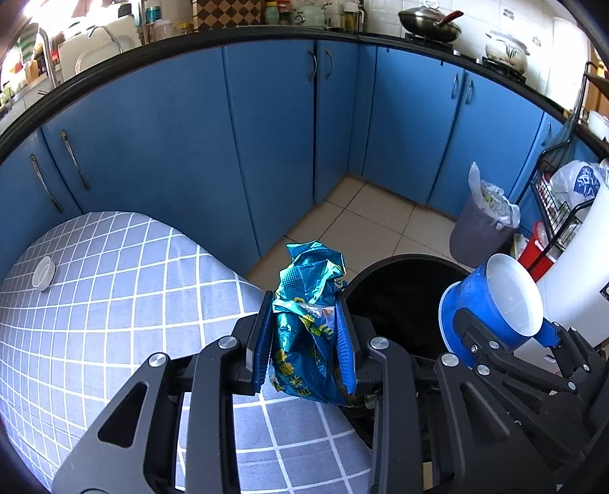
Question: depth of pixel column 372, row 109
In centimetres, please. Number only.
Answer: 90.1

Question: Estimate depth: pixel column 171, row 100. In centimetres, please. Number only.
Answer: 31.5

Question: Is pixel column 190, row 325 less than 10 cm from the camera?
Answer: No

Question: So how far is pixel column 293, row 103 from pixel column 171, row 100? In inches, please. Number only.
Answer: 15.4

